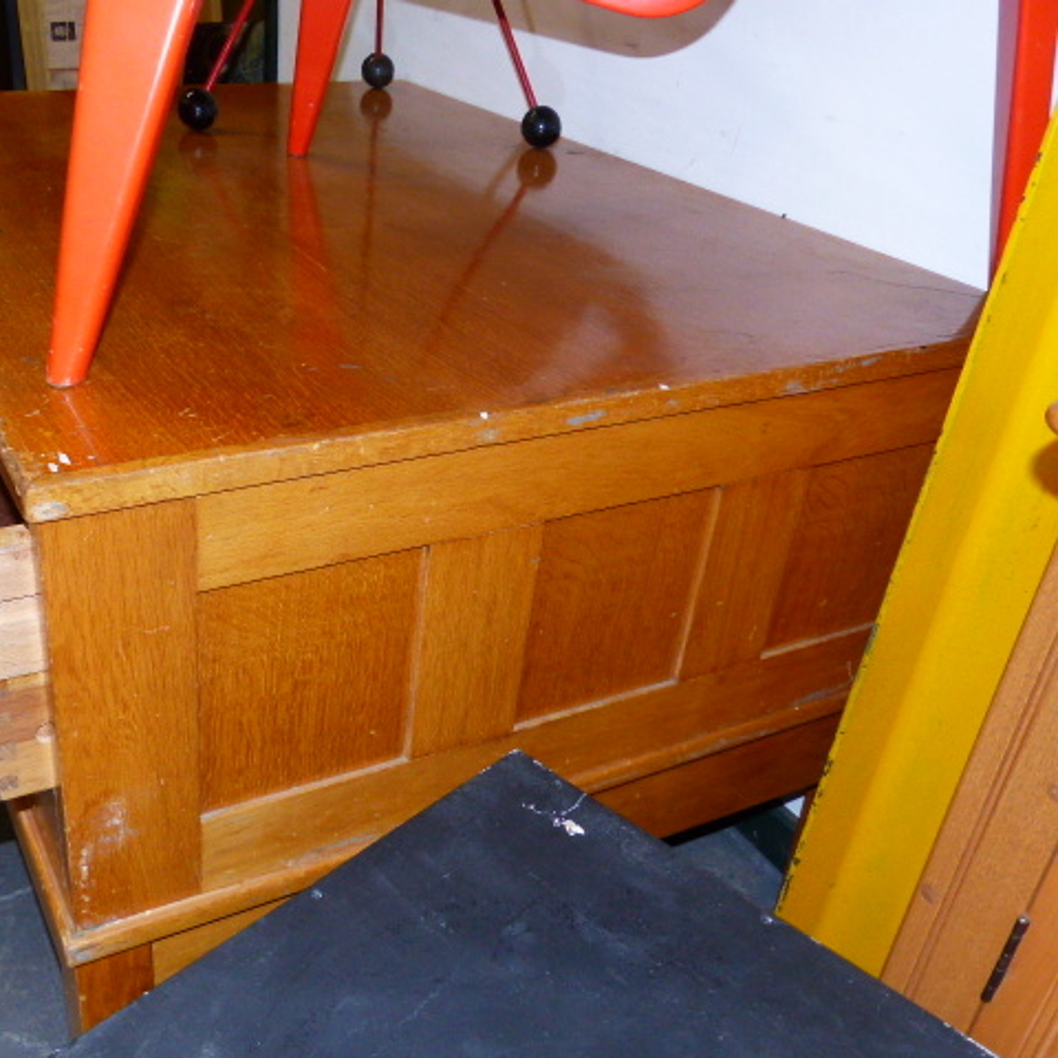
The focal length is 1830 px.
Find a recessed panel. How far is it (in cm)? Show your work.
Location: (305, 675)
Edges: (203, 805), (417, 549)
Size in pixels = √((417 − 203)² + (805 − 549)²) = 334 px
True size ≈ 32.1 cm
Depth = focal length × true size / size in pixels = 1830 × 32.1 / 334 = 175.9 cm
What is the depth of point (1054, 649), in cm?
166.1
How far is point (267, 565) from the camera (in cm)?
165.7
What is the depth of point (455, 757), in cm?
190.4
